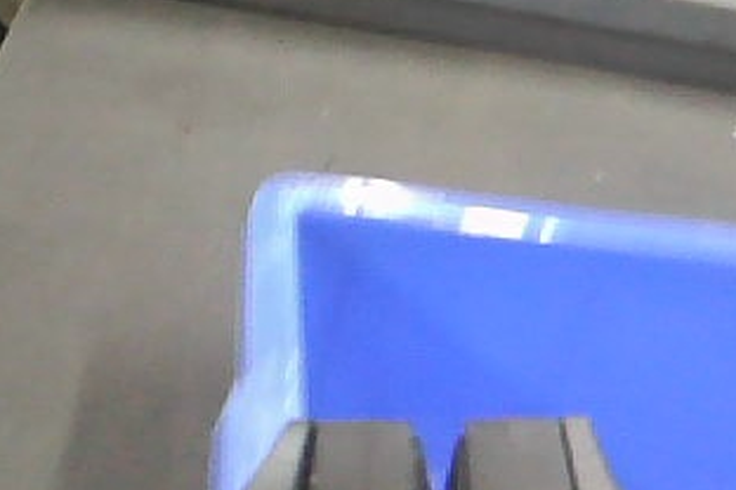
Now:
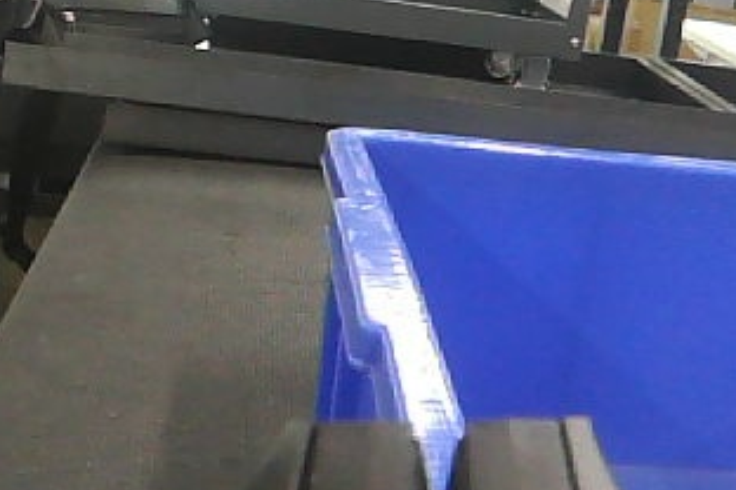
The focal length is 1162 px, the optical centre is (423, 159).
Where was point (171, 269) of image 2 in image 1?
[105, 184]
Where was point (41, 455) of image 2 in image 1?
out of view
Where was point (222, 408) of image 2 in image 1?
[135, 425]
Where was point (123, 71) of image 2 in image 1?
out of view
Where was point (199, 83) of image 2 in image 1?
out of view
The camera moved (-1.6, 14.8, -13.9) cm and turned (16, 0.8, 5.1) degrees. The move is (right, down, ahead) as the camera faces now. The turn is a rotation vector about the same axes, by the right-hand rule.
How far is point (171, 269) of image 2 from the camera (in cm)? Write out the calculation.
In image 1: (105, 184)
Lens distortion: small
Without the rotation = (105, 184) rotated by (-16, -0.8, -5.1) degrees = (90, 551)
Disparity in y = 551 - 269 = 282 px
Pixels from centre = 551 - 159 = 392 px
Depth = (focal length × move down - pixels from centre × move ahead) / disparity = (1162 × 14.8 - 392 × (-13.9)) / 282 = (17197.6 - (-5448.8)) / 282 = 22646.4 / 282 = 80.3 cm
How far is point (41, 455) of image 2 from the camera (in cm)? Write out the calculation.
In image 1: out of view, so can't triangulate
Estimated depth ≈ 56.9 cm
